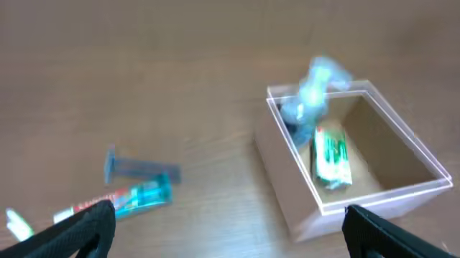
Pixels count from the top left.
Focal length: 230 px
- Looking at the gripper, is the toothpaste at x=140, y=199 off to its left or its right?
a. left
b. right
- a
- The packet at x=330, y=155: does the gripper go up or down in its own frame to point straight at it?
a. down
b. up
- a
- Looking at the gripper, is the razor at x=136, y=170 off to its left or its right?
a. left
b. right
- a
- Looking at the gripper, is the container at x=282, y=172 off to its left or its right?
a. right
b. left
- a
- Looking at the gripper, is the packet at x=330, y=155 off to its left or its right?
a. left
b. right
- b
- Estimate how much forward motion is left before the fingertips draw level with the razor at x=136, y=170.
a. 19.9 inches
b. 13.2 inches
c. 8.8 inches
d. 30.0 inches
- c
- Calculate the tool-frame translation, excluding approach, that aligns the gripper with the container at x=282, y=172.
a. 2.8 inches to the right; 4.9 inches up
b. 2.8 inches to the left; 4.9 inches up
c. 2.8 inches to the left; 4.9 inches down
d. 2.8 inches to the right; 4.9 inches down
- d
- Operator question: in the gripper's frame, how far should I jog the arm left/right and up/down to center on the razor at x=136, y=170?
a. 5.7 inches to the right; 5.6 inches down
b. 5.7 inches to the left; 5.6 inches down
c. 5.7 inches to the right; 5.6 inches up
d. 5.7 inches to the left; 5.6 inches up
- b
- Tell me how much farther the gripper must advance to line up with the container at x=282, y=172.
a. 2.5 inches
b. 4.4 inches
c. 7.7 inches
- c
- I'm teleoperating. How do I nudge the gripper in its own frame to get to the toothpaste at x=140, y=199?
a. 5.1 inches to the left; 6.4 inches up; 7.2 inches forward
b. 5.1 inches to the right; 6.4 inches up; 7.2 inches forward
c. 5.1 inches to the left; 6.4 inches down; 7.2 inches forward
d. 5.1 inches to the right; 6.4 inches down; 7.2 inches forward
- c
